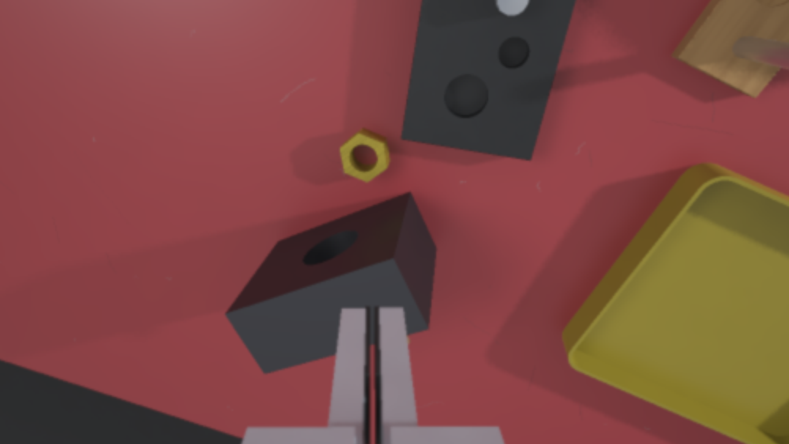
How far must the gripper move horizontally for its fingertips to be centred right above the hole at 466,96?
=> about 2.7 centimetres
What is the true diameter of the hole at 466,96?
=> about 2.3 centimetres
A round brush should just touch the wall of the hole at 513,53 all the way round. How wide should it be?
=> about 1.5 centimetres
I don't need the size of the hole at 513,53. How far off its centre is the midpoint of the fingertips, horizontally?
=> about 5.8 centimetres
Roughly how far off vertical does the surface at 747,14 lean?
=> about 90°
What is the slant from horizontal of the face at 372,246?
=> about 90°
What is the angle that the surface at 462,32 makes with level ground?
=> about 0°
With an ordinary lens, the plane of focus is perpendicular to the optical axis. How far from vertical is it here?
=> about 64°
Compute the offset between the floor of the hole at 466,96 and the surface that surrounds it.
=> about 0.8 centimetres
